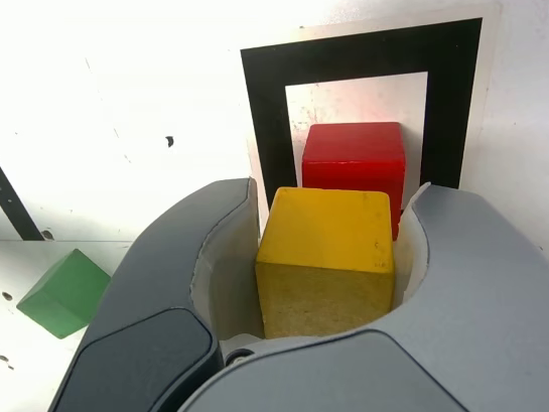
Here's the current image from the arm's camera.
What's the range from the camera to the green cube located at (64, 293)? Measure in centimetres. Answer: 25.0
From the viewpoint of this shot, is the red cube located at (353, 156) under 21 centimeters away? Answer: Yep
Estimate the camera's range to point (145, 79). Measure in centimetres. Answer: 19.3
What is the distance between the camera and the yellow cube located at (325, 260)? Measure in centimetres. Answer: 10.8
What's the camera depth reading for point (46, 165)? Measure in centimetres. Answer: 23.4
